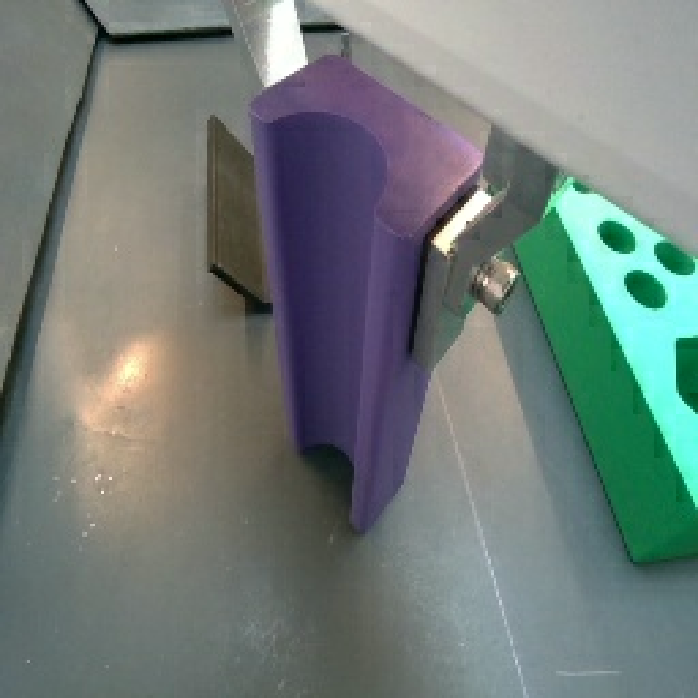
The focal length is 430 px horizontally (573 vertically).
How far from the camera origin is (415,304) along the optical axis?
0.127m

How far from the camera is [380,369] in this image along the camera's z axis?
0.140m

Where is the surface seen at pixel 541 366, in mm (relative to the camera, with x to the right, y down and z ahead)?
(125, 8, 265)

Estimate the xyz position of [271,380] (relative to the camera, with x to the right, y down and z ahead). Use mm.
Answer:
(-42, 14, 255)

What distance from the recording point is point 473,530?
0.218 m

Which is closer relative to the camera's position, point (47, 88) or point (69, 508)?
point (69, 508)

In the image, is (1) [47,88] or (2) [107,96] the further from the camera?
(2) [107,96]

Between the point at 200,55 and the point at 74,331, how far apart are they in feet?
0.875

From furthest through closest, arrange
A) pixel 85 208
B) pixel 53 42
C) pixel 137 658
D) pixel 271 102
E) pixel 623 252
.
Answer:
pixel 53 42 > pixel 85 208 > pixel 623 252 > pixel 137 658 > pixel 271 102

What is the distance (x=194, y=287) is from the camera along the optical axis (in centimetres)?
28.6

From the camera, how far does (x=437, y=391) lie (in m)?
0.255

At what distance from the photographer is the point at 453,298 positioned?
0.120 metres

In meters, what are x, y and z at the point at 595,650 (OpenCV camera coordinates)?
(0.117, 0.104, 0.194)

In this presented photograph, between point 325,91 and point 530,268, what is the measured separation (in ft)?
0.682

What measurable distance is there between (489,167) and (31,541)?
24.1 centimetres

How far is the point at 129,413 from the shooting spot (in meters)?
0.242

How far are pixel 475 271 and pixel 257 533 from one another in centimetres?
15.3

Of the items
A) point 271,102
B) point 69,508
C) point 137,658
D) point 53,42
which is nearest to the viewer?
point 271,102

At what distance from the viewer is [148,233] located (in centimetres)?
30.9

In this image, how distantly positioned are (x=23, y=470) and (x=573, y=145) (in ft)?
0.887

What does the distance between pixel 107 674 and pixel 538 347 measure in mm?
267

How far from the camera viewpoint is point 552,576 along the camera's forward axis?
208mm

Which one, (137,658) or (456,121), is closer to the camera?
(137,658)
